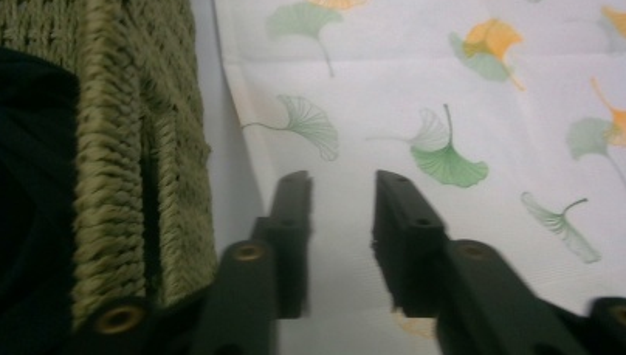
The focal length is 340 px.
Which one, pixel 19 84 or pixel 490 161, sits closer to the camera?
pixel 19 84

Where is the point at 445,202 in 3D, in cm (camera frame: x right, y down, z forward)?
(8.3, 1.5, 21.0)

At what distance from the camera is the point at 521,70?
257 millimetres

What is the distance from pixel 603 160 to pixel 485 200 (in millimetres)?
111

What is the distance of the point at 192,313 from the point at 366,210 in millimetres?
146

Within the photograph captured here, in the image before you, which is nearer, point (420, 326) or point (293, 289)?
point (293, 289)

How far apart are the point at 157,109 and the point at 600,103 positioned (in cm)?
31.8

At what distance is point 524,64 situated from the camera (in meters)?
0.259

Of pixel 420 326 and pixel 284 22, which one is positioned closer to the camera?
pixel 420 326

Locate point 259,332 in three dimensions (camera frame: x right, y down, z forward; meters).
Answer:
(-0.008, 0.023, 0.050)

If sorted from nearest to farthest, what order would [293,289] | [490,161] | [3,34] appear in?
[293,289]
[3,34]
[490,161]

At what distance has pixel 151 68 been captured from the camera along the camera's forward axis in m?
0.110

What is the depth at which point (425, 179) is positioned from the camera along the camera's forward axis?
21.3cm

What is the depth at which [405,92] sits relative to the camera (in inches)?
8.99

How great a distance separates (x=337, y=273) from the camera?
0.183m

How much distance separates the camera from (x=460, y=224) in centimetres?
20.8

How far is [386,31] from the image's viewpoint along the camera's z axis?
0.786 feet

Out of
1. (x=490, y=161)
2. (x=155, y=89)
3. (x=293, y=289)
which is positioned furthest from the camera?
(x=490, y=161)

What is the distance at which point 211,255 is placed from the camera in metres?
0.165

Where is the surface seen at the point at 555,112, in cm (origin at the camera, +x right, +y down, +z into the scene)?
(18.2, -4.9, 25.2)

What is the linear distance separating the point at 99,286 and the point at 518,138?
0.260m

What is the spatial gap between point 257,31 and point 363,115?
8.8 cm
